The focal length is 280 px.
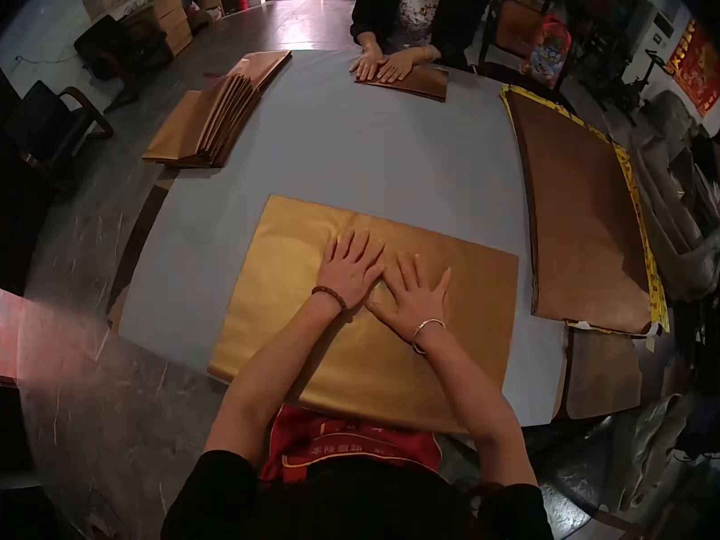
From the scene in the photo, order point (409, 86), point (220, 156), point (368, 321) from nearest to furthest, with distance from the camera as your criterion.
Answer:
point (368, 321)
point (220, 156)
point (409, 86)

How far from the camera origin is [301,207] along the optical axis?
49.7 cm

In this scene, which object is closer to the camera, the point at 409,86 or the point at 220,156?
the point at 220,156

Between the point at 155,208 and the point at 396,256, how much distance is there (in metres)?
0.541

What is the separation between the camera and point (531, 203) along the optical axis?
0.521 meters

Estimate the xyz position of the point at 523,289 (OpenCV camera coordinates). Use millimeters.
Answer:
(317, 38, 466)

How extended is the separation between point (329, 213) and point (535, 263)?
1.378 ft

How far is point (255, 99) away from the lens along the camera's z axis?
0.571 m

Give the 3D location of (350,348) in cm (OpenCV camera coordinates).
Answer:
(-1.5, 12.7, 43.3)

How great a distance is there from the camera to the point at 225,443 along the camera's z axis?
0.240 metres

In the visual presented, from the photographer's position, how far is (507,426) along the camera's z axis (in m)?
0.267

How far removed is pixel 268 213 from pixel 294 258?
0.112 meters

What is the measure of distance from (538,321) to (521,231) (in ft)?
0.625

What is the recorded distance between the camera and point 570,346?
43.5 cm

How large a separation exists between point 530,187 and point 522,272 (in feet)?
0.708

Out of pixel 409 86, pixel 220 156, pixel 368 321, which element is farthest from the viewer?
pixel 409 86

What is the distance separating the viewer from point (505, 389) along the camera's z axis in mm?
415

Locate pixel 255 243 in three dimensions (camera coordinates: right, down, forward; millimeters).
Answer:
(-188, -48, 471)

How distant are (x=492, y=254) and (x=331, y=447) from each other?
465 mm

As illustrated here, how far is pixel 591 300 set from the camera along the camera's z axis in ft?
1.429

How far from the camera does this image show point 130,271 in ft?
1.442
